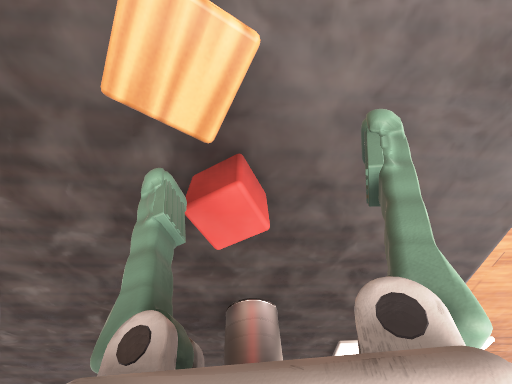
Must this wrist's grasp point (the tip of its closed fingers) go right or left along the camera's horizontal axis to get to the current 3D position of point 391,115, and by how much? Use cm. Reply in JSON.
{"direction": "right", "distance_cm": 5.5}

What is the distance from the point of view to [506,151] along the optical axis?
0.703ft

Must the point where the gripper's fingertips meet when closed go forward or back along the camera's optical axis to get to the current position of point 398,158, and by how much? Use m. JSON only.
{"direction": "back", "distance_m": 0.043}

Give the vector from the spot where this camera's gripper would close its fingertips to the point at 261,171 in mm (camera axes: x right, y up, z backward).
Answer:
(1, 2, -80)

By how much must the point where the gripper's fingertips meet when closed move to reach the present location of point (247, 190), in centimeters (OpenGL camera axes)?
(-1.0, -1.5, -3.4)

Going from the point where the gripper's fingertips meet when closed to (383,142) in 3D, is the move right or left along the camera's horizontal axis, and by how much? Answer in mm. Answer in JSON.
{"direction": "right", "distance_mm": 47}

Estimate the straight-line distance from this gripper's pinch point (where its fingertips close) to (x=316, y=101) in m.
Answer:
0.083

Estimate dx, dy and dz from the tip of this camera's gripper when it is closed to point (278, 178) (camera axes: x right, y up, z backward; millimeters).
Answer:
(16, -4, -85)

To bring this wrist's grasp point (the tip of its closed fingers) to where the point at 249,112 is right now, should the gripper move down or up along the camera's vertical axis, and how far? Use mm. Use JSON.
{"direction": "up", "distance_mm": 45}

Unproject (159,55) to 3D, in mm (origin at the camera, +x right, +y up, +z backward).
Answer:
(-44, 62, -111)

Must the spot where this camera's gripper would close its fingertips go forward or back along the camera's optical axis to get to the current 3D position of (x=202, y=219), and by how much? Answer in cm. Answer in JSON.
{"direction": "forward", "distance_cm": 4.3}

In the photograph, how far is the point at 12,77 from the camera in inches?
6.55

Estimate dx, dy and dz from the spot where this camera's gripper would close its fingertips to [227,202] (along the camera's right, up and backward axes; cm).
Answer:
(-2.4, -2.3, -3.6)

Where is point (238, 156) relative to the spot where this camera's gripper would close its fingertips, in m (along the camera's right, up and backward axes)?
(-0.018, 0.013, -0.062)

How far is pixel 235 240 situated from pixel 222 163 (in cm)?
6.3

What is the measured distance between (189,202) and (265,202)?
6.4cm

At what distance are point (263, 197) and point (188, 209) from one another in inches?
2.54

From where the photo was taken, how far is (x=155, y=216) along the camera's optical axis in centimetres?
10.7

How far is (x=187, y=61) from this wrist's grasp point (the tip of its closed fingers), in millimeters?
61

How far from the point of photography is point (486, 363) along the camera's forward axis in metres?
0.034
